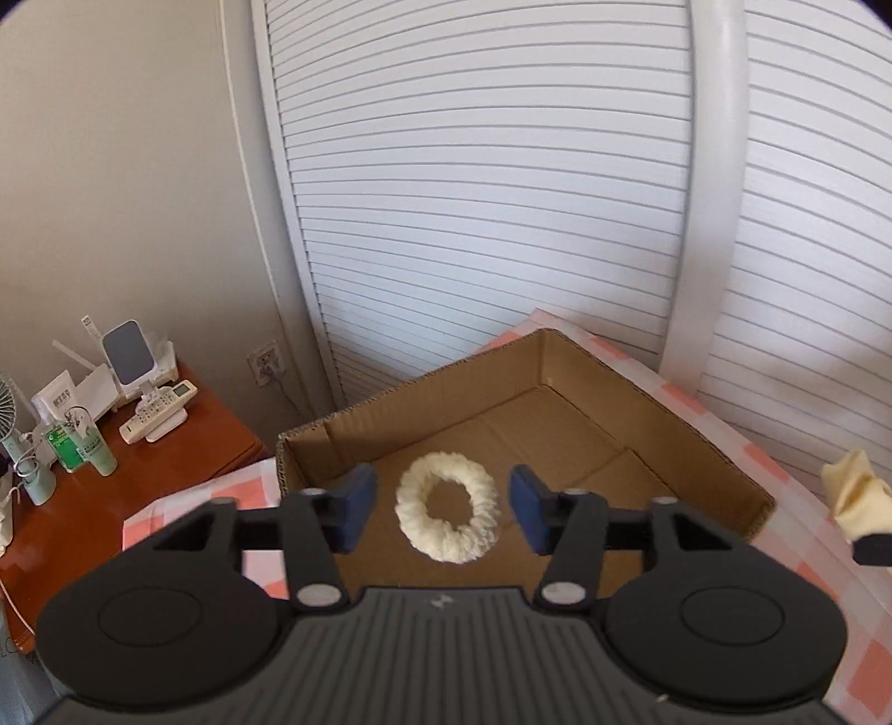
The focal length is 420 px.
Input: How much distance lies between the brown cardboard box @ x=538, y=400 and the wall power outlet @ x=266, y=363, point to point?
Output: 29.0 in.
